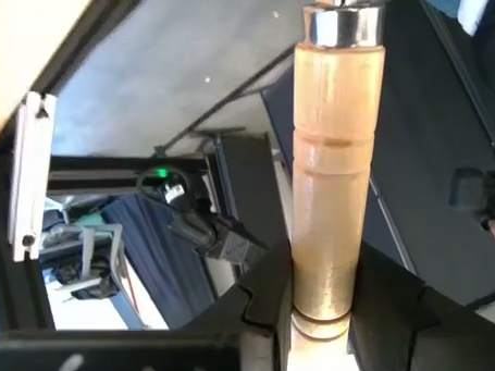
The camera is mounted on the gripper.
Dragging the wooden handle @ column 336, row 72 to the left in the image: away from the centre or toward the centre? Toward the centre
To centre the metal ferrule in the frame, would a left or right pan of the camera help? Right
